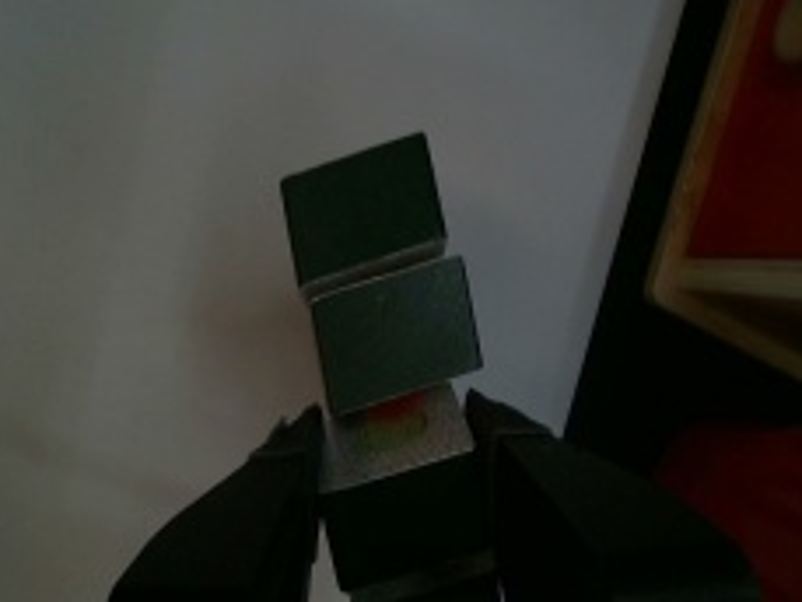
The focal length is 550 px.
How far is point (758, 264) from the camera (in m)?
0.18
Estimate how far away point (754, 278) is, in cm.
18.6
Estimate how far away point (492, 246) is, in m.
0.23
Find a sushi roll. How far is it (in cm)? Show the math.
Pixel: (386, 320)
Edge pixels: (320, 360), (470, 312)
Size in the image = √((470 - 320)² + (360 - 312)²) = 157 px
Physical size ≈ 3.2 cm
Depth = focal length · physical size / size in the image = 550 · 3.2 / 157 = 11.2 cm
